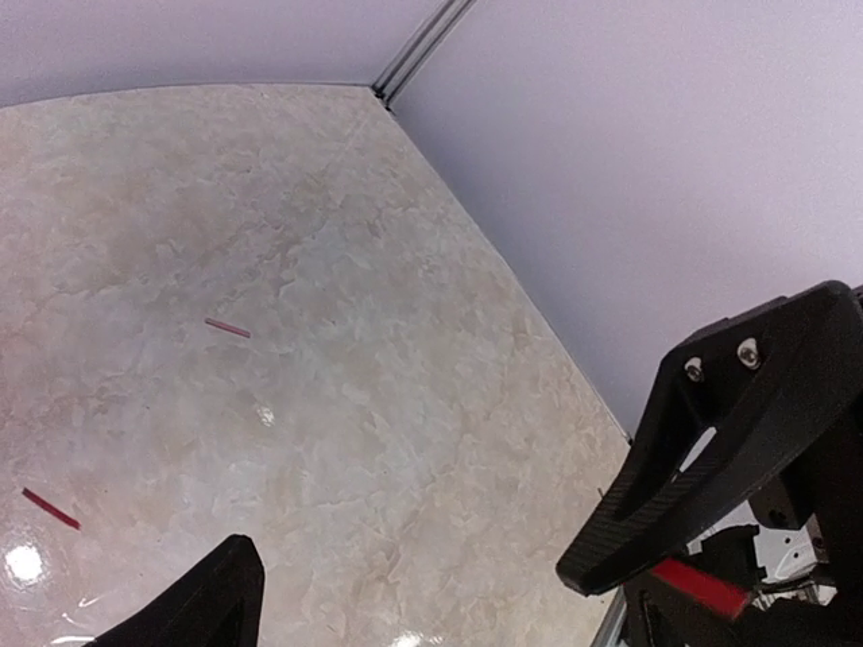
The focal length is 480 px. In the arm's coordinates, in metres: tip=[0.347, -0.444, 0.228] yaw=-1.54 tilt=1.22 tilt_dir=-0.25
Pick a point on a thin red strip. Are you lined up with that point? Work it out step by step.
Thin red strip: at (34, 498)
Where the gripper would land if lowered straight down: (216, 596)
Gap right in the picture ≈ -0.119 m
Gap up in the picture ≈ 0.026 m
Picture right, in the arm's axes = (cos(yaw), sin(yaw)) = (cos(-1.54), sin(-1.54)) = (0.031, -1.000)
Picture up, in the arm's axes = (-sin(yaw), cos(yaw)) = (1.000, 0.031)
Move = gap right * picture right + gap up * picture up = -0.119 * (0.031, -1.000) + 0.026 * (1.000, 0.031) = (0.022, 0.120) m
Target = tip + move = (0.347, -0.444) + (0.022, 0.120) = (0.369, -0.324) m
Distance to move = sqrt(0.022^2 + 0.120^2) = 0.122 m
Lined up (within 0.02 m)? 0.122 >= 0.02, so no
